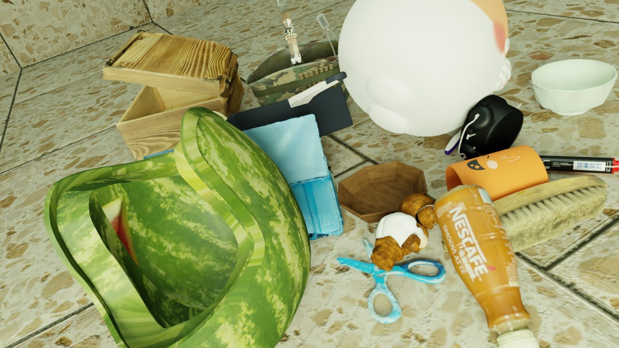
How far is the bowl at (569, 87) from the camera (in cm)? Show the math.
Opposite edges: (532, 88), (617, 75)
True size across the view ~ 13.7 cm
Size in pixels = sqrt((617 - 532)**2 + (88 - 75)**2) = 86 px
Focal length ~ 440 px
Distance = focal length * true size / size in pixels = 440 * 13.7 / 86 = 70.1 cm
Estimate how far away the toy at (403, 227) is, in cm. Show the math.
Opposite edges: (370, 259), (433, 206)
True size across the view ~ 9.8 cm
Size in pixels = sqrt((433 - 370)**2 + (259 - 206)**2) = 82 px
Distance = focal length * true size / size in pixels = 440 * 9.8 / 82 = 52.6 cm
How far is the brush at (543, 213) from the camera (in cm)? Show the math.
Opposite edges: (502, 226), (606, 186)
True size across the view ~ 12.7 cm
Size in pixels = sqrt((606 - 502)**2 + (226 - 186)**2) = 111 px
Distance = focal length * true size / size in pixels = 440 * 12.7 / 111 = 50.3 cm
